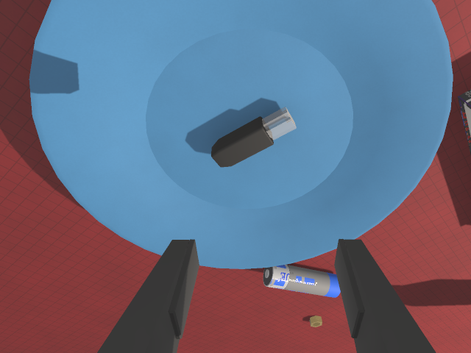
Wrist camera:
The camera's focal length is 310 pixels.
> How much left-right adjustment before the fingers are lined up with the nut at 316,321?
2.1 inches right
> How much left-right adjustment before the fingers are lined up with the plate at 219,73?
0.9 inches left
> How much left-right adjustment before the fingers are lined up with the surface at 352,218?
2.4 inches right
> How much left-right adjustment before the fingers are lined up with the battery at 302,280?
1.2 inches right
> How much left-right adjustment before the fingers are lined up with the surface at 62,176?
4.3 inches left
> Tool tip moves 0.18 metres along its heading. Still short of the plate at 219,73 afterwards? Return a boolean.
false
